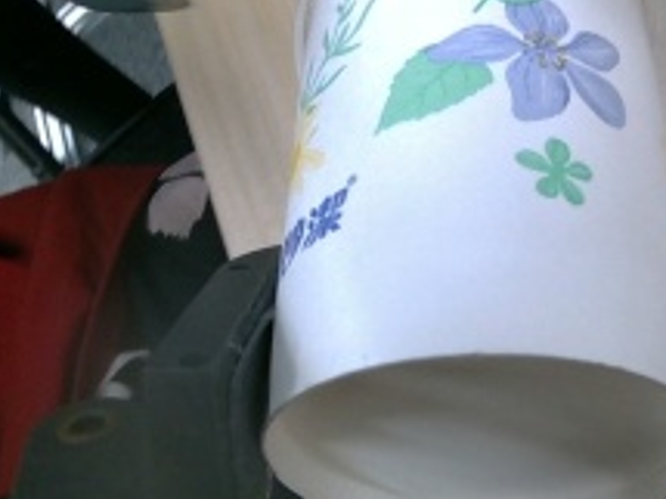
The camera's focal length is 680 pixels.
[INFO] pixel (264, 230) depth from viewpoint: 0.23 m
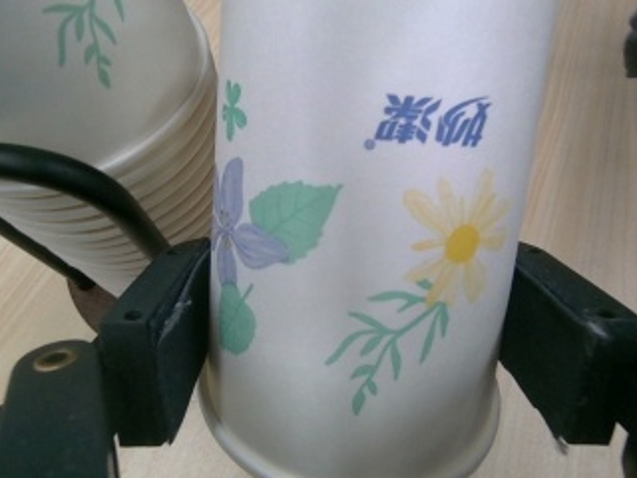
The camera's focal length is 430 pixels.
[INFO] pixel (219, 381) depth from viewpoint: 0.07 m
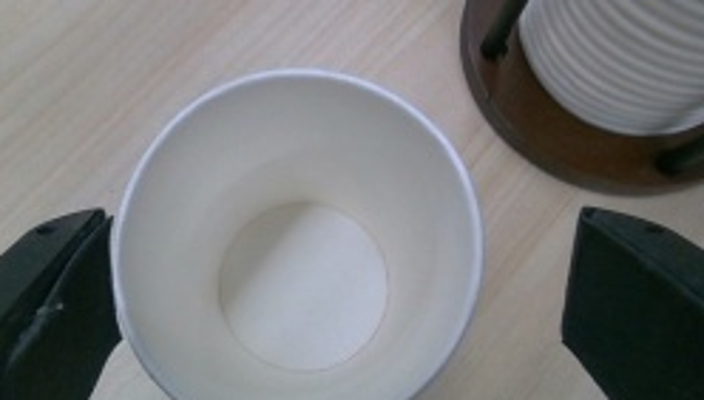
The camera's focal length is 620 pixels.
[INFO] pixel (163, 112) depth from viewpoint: 0.21 m
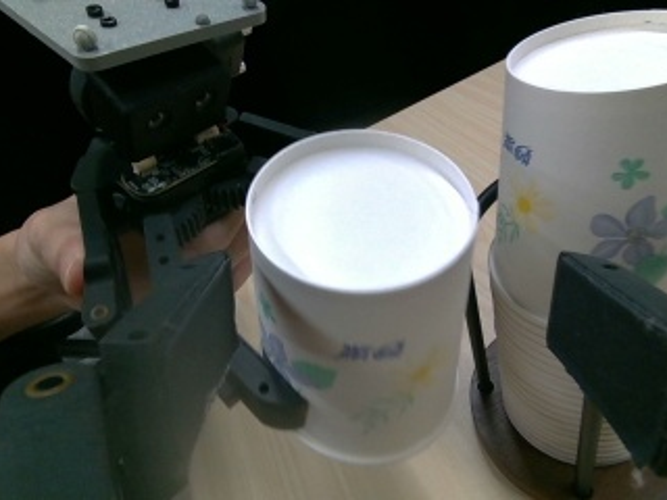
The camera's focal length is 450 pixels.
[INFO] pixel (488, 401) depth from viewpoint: 0.24 m
